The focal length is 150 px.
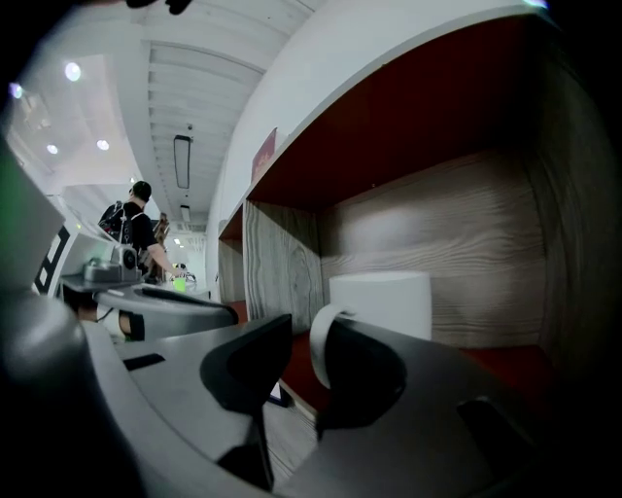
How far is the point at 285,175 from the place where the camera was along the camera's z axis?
0.145 m

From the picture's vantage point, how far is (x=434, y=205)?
0.417 ft

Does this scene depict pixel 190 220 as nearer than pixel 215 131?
No

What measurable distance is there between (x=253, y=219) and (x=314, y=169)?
105 mm

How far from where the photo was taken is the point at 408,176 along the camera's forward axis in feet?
0.481

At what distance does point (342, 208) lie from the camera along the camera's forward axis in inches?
8.88

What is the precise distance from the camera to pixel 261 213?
199 millimetres

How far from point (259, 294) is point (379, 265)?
0.160 m

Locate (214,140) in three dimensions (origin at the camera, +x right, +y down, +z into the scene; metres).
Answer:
(-1.330, -1.456, 1.556)

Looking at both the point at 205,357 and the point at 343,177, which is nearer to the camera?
the point at 205,357

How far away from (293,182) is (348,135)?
0.082 meters

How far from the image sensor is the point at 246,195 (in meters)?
0.181

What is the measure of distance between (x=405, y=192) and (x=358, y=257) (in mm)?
106

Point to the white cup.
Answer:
[381, 301]

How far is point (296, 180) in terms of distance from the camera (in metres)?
0.156

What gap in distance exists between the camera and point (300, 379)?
11.7 centimetres

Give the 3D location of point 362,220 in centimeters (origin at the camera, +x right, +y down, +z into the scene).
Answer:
(7.4, -3.6, 19.8)

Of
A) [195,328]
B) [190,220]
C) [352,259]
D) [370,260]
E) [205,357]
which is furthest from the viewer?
[190,220]
